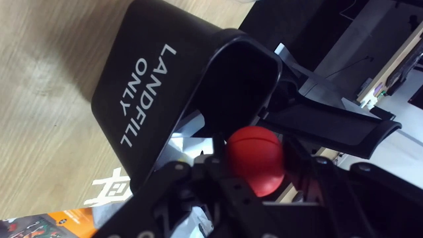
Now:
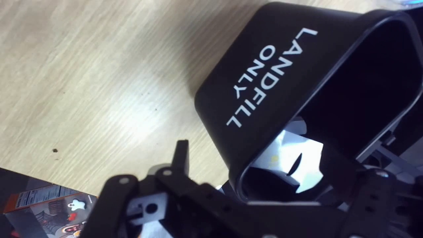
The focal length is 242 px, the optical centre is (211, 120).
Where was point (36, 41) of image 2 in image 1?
out of view
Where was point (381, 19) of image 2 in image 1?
[220, 45]
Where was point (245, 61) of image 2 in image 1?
[125, 72]
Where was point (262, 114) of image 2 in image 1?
[145, 134]
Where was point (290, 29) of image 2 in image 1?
[156, 43]
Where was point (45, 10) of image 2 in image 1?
out of view
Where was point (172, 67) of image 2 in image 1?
[56, 83]
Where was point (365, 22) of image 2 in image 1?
[207, 50]
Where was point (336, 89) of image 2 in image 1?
[223, 75]
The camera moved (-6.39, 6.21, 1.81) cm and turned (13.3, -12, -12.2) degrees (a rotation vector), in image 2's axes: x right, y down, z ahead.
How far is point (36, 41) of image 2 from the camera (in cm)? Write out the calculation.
Match in image 1: out of view, so can't triangulate
Depth ≈ 23.6 cm
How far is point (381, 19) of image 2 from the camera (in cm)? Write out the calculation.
Match in image 1: (220, 45)
Lens distortion: small
With the camera's turn undone = (220, 45) rotated by (-13.3, 12, 12.2) degrees = (280, 111)
Parallax in x = 280 - 381 = -101 px
Pixels from centre = 280 - 211 = 69 px
Depth = (focal length × move right - pixels from centre × move ahead) / parallax = (242 × (-6.39) - 69 × 1.81) / (-101) = (-1546.38 - 124.89) / (-101) = -1671.27 / (-101) = 16.5 cm
